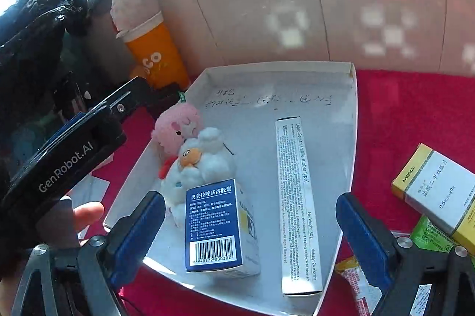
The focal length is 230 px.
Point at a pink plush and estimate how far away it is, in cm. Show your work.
Pixel: (176, 124)
Opposite edges: (159, 145), (194, 107)
Size in the image = sqrt((194 - 159)**2 + (145 - 107)**2) = 52 px
True size ~ 7.0 cm
Distance from the camera = focal length * true size / size in the image = 230 * 7.0 / 52 = 31.0 cm
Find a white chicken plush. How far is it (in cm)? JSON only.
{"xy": [198, 171], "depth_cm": 21.7}
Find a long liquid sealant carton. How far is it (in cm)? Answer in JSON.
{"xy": [297, 200], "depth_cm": 17.7}
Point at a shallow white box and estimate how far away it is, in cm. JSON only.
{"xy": [279, 67], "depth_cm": 33.8}
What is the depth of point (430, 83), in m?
0.26
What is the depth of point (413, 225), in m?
0.16
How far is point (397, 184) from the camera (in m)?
0.18
